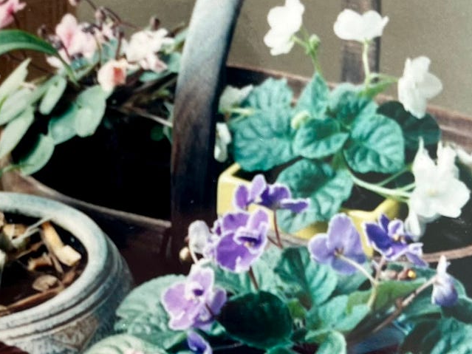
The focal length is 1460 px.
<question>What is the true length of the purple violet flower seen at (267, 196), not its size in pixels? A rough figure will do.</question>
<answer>The maximum extent of the purple violet flower seen at (267, 196) is roughly 0.04 m.</answer>
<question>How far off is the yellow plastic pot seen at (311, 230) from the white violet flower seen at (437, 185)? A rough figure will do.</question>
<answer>Going straight from the white violet flower seen at (437, 185) to the yellow plastic pot seen at (311, 230) covers 0.08 m.</answer>
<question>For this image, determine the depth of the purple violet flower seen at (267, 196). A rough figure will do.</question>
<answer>The purple violet flower seen at (267, 196) has a depth from the camera of 0.74 m.</answer>
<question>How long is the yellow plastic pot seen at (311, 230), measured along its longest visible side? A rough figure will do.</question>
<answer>In real life, the yellow plastic pot seen at (311, 230) is about 0.11 m long.</answer>
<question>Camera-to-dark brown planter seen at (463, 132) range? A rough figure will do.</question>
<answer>The z-distance from the camera to the dark brown planter seen at (463, 132) is 0.85 m.</answer>
